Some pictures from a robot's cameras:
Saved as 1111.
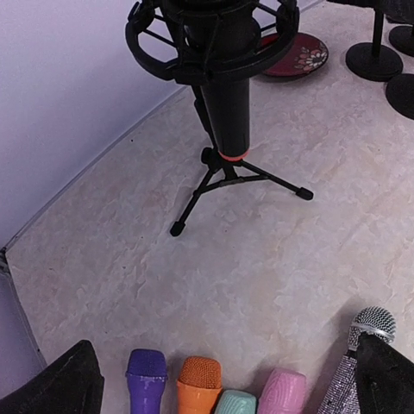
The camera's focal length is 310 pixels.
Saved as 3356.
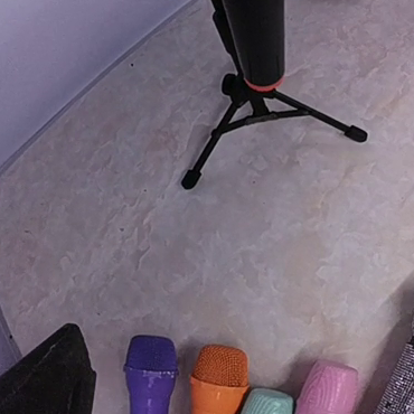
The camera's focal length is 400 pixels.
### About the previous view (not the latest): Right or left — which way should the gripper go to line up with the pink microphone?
right

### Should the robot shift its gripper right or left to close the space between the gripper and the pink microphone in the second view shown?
right

